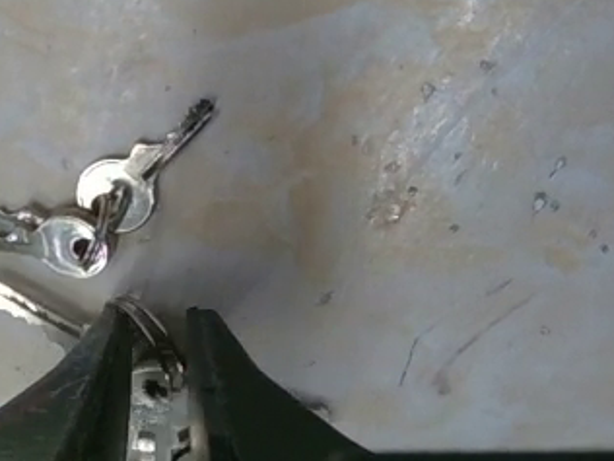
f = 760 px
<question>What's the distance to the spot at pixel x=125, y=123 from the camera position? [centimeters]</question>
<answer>That's 13.5cm.</answer>
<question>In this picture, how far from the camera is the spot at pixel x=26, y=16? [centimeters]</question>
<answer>12.7cm, roughly.</answer>
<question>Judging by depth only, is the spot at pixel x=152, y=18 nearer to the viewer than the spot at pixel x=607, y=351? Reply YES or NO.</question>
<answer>YES.</answer>
